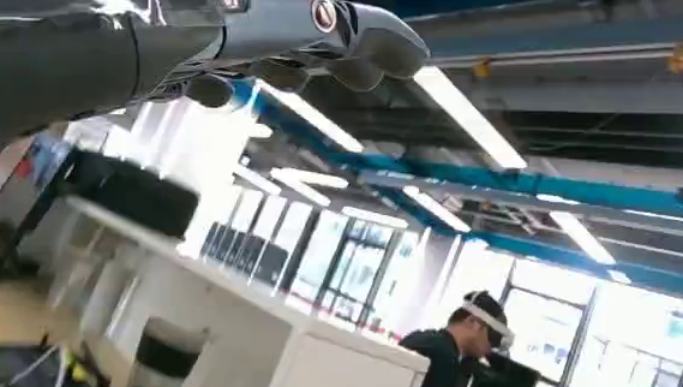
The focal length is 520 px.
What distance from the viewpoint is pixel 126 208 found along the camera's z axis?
95.2cm

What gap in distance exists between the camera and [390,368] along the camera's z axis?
0.51m

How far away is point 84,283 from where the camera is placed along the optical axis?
1.09 m

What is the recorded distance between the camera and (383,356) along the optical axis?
50.2cm

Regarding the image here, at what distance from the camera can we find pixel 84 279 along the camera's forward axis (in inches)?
43.14
